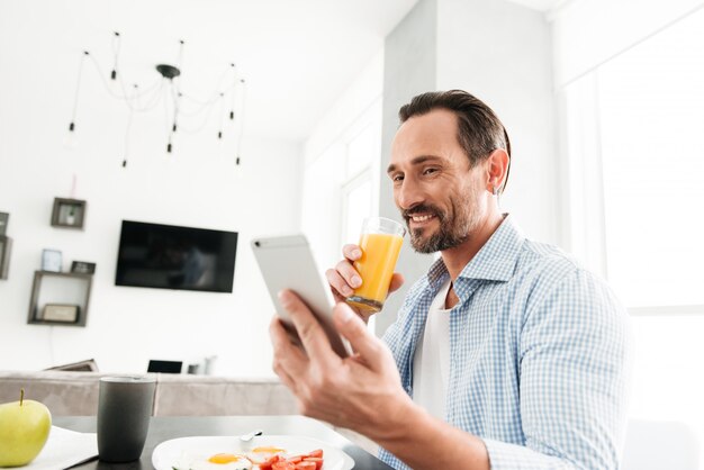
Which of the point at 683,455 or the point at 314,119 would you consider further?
the point at 314,119

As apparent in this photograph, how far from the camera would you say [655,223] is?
2334mm

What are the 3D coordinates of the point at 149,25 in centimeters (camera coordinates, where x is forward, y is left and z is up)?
(356, 140, 145)

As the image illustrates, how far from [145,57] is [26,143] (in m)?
1.89

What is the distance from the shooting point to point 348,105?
4.44 meters

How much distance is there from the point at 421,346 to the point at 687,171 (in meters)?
1.67

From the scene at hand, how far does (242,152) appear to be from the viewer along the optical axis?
18.7 feet

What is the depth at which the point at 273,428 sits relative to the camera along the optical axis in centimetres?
111

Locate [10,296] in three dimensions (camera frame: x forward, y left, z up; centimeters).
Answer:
(472, 312, -56)

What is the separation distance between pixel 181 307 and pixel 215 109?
199 centimetres

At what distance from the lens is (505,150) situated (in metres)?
1.36

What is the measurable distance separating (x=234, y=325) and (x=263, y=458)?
4667 millimetres

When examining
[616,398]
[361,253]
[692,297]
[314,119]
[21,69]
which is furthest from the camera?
[314,119]

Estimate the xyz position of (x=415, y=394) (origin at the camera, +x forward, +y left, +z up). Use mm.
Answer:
(1212, -149, -374)

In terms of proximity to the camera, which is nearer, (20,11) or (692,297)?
(692,297)

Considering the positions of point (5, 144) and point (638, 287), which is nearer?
point (638, 287)

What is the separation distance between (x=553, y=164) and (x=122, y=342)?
4.17 meters

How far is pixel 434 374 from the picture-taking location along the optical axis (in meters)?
1.17

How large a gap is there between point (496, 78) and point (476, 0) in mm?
473

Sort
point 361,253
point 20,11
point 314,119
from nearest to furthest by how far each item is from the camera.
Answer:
point 361,253 < point 20,11 < point 314,119

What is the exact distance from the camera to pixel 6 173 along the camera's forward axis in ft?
16.0

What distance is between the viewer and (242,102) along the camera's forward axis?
4801 mm

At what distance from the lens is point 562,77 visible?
9.63 ft
